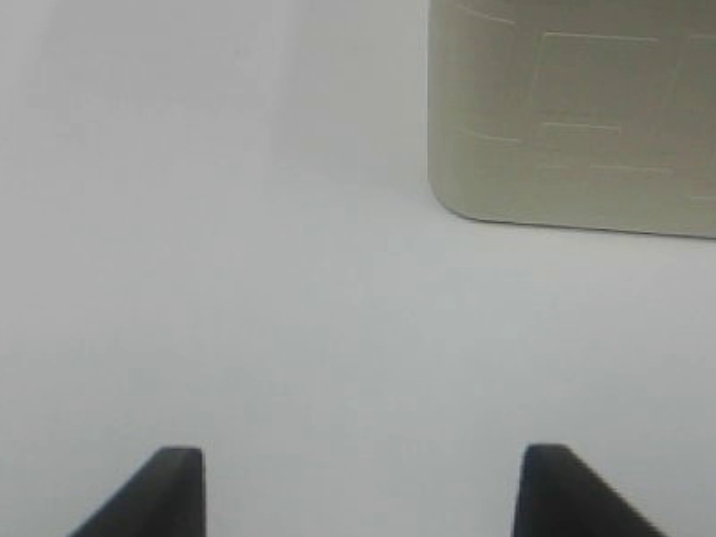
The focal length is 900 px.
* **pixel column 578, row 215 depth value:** 43.1 centimetres
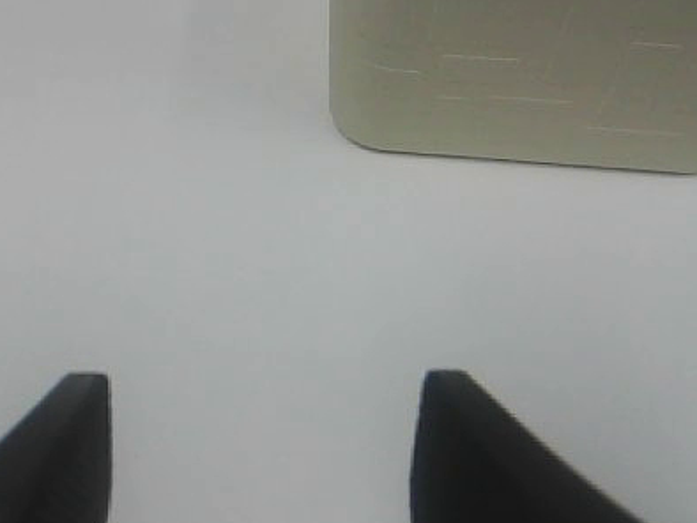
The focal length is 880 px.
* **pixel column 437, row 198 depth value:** 43.5 centimetres
